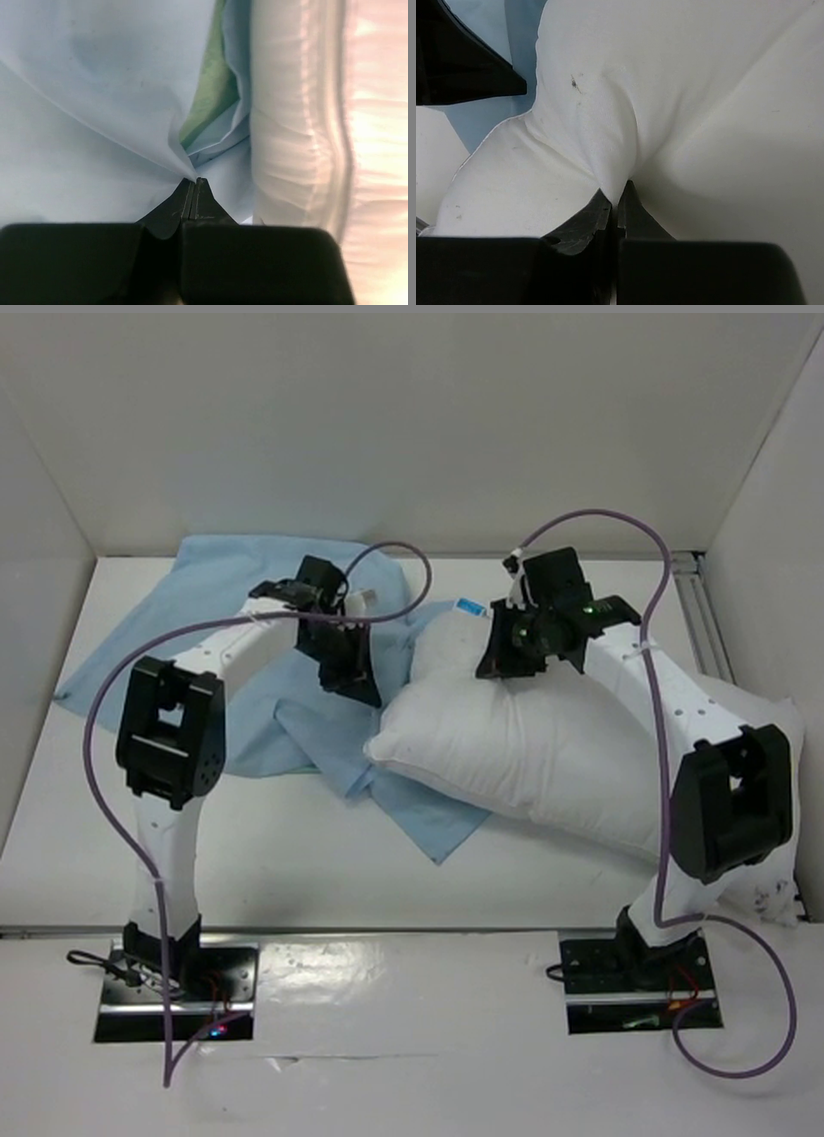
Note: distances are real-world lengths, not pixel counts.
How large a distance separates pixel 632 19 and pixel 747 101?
8.5cm

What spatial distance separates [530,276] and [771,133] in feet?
0.56

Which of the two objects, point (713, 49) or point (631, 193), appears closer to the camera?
point (631, 193)

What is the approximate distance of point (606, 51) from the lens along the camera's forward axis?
0.590 feet

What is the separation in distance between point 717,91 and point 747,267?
0.16 meters

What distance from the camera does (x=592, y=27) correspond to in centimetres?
18.5

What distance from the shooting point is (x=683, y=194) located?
0.20m

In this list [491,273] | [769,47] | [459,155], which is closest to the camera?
[491,273]

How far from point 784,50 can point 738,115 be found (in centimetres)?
4.4

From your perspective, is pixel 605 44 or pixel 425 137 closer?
pixel 605 44

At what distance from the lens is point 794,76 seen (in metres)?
0.16

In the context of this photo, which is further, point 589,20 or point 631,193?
point 589,20

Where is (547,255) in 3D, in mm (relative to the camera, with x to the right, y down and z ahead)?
(-9, 13, 37)

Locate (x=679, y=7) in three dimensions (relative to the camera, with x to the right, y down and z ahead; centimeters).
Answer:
(3.6, -8.7, 17.2)

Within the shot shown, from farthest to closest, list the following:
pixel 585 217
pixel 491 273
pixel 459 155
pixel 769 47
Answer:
1. pixel 459 155
2. pixel 769 47
3. pixel 585 217
4. pixel 491 273

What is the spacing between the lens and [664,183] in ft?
0.66

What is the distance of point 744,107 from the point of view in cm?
17.2

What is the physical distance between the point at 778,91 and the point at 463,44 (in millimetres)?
218

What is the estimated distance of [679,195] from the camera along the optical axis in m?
0.20

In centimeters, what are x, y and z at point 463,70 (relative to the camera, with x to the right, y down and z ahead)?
(-12.1, -6.4, 22.8)

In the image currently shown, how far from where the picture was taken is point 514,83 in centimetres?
26.6

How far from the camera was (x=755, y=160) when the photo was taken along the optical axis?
0.17 metres
